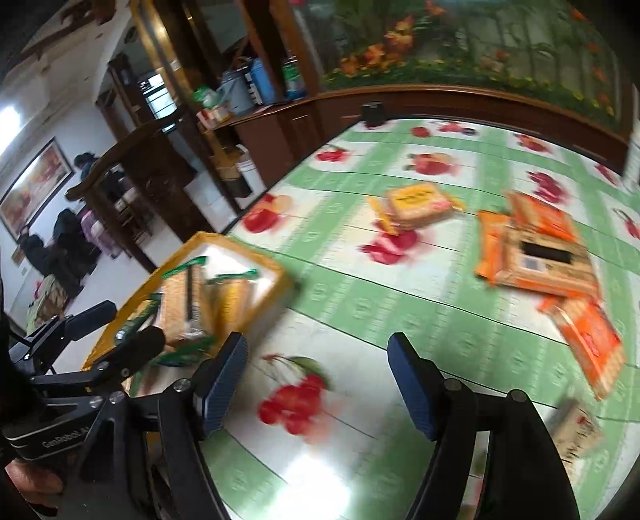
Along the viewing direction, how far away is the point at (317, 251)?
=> Somewhere near 27.9 centimeters.
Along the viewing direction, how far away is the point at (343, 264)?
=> Somewhere near 25.6 centimeters.
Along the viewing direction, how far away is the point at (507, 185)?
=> Somewhere near 25.7 centimeters.
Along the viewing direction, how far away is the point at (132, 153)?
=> Somewhere near 46.5 centimeters.
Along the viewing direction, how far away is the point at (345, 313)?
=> Somewhere near 21.8 centimeters.
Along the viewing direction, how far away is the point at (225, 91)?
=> Somewhere near 118.9 centimeters.
